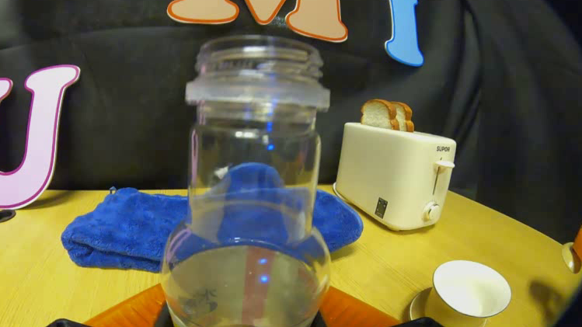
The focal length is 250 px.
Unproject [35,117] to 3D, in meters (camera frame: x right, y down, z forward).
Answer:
(-0.405, -0.096, 0.236)

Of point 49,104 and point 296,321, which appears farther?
point 49,104

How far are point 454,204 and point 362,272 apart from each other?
1.435ft

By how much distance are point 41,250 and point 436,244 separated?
0.528 metres

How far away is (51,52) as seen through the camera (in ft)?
0.754

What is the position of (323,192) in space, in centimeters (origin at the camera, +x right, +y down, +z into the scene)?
(4.4, 4.2, 32.6)

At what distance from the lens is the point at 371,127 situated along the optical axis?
1.333ft

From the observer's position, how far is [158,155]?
38.7 centimetres

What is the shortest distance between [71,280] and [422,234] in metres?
0.460

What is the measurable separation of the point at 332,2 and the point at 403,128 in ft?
1.061

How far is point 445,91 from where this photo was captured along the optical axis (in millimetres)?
640

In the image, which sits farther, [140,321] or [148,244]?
[148,244]

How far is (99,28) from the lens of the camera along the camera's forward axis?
0.856ft

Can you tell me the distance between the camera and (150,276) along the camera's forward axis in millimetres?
183

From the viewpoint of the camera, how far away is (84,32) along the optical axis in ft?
0.817

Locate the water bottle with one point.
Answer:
(248,254)

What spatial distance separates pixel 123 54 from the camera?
30.0 centimetres

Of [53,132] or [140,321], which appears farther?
[53,132]
